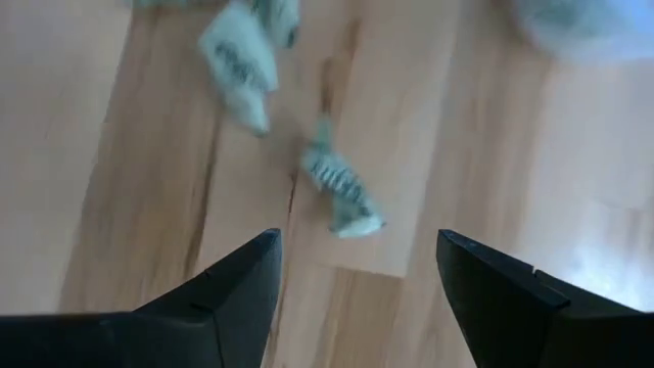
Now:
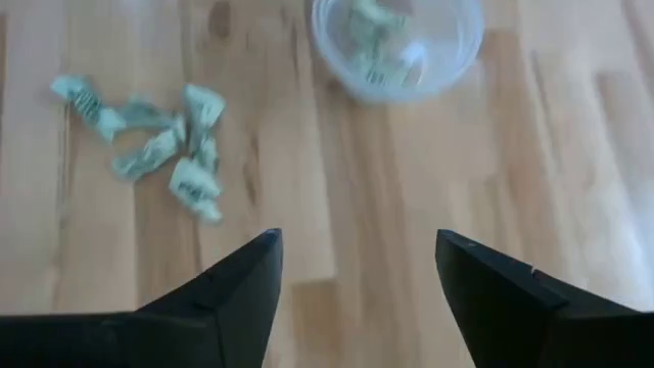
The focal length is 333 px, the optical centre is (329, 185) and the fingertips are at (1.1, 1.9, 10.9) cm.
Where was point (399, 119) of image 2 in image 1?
[563, 82]
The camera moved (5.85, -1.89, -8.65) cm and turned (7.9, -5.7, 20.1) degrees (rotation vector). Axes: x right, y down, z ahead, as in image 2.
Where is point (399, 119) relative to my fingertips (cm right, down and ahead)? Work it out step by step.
Match in image 1: (563, 82)
Lens distortion: small
Without the rotation = (563, 82) rotated by (-7.9, 5.7, -20.1) degrees = (558, 44)
Shift in x = 558 - 399 = 159 px
Pixels from centre = 558 - 329 = 229 px
Depth = (focal length · move right - pixels from centre · move ahead) / shift = (333 · 5.85 - 229 · (-8.65)) / 159 = (1948.05 - (-1980.85)) / 159 = 3928.9 / 159 = 24.7 cm
Right of the camera = (x - centre x) · depth / focal length = (399 - 329) · 24.7 / 333 = 5.2 cm
Down from the camera = (y - centre y) · depth / focal length = (119 - 185) · 24.7 / 333 = -4.9 cm
From the fingertips = (right, down, depth) - fingertips = (5.2, -4.9, 24.7) - (1.1, 1.9, 10.9) = (4.1, -6.8, 13.8) cm
Between the fingers? no
